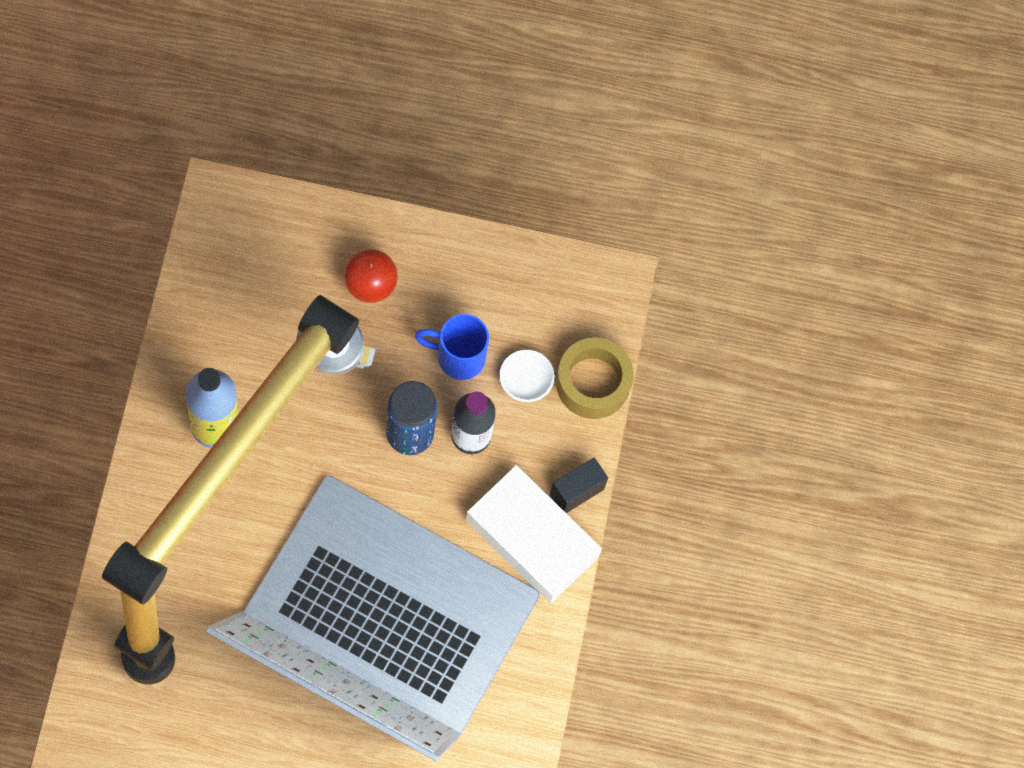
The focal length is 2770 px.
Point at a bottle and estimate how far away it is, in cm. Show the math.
Pixel: (473, 423)
Endpoints: (453, 418), (492, 426)
Size in pixels = √((492 − 453)² + (426 − 418)²) = 40 px
Actual size ≈ 5.6 cm
Depth = focal length × actual size / size in pixels = 2770 × 5.6 / 40 = 387.8 cm
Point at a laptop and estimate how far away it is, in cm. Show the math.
Pixel: (382, 618)
Endpoints: (276, 557), (492, 679)
Size in pixels = √((492 − 276)² + (679 − 557)²) = 248 px
Actual size ≈ 34.9 cm
Depth = focal length × actual size / size in pixels = 2770 × 34.9 / 248 = 389.8 cm
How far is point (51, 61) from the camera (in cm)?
487.8
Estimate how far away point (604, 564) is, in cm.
465.8
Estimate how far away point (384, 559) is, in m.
3.91
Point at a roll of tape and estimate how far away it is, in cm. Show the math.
Pixel: (606, 355)
Endpoints: (583, 416), (605, 339)
Size in pixels = √((605 − 583)² + (416 − 339)²) = 80 px
Actual size ≈ 11.7 cm
Depth = focal length × actual size / size in pixels = 2770 × 11.7 / 80 = 405.1 cm
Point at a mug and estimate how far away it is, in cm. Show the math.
Pixel: (459, 346)
Endpoints: (438, 360), (482, 322)
Size in pixels = √((482 − 438)² + (360 − 322)²) = 58 px
Actual size ≈ 8.5 cm
Depth = focal length × actual size / size in pixels = 2770 × 8.5 / 58 = 405.9 cm
